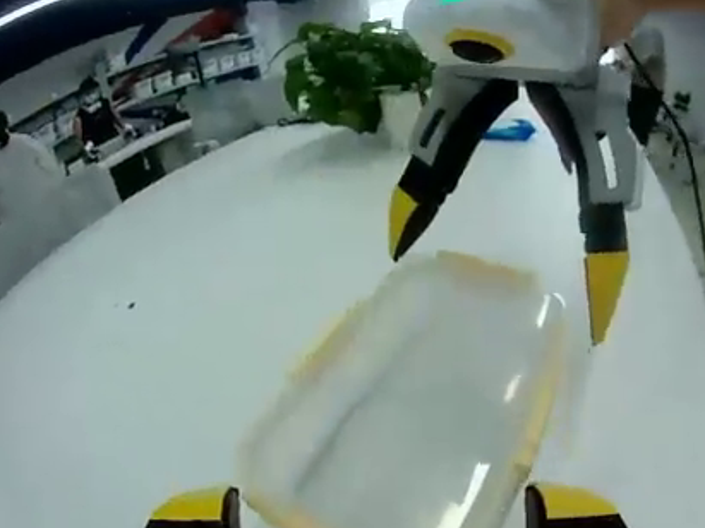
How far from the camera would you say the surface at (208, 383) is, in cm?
The surface at (208, 383) sits about 26.2 cm away.
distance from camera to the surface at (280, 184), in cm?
I'd say 62.7 cm.
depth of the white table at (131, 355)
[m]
Maybe 0.308 m.
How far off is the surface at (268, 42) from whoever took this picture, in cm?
I'd say 491.8 cm.
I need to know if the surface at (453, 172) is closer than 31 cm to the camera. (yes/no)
Yes.
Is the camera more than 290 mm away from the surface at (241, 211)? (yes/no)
Yes.
